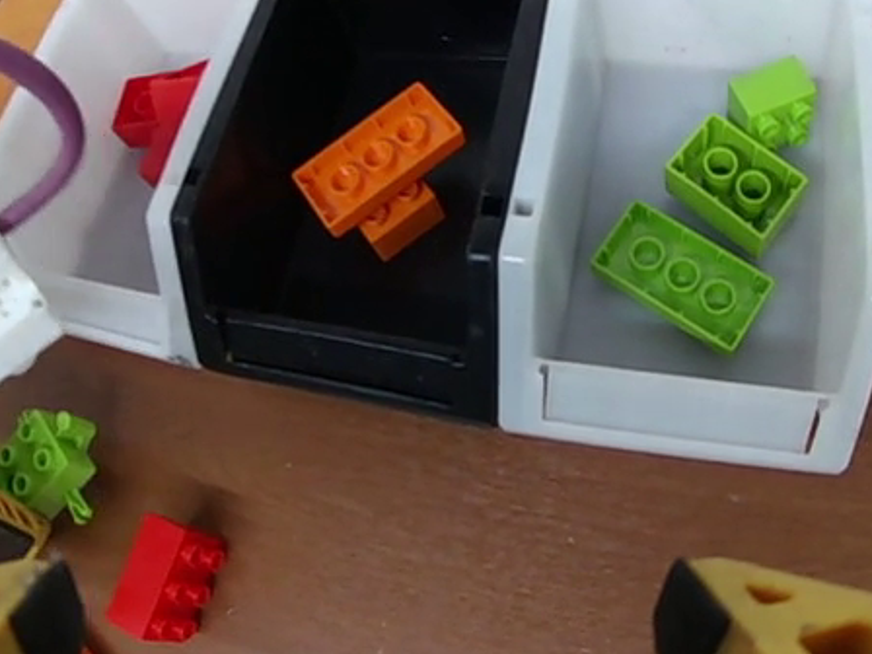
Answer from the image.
how far is the orange brick at 359,172 in front of gripper along the direction its pointing
(Unit: cm)
=> 23.2 cm along the approach axis.
How far does the black bin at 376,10 sit to either side of the jaws, in cm?
=> Estimate: 0.8 cm to the left.
The lime green lego at 672,269 — how far ahead of the fingertips along the approach axis, in cm?
=> I'd say 18.6 cm.
If you want to line up with the orange brick at 359,172, is it a left or a right move?
=> My answer: left.
How much more forward travel do the fingers need to be level with the black bin, in cm?
=> About 30.4 cm, forward only.
How much left-right adjustment before the fingers are lined up with the lime green lego at 672,269, in cm?
=> Roughly 10.1 cm to the right for the lime green lego at 672,269.
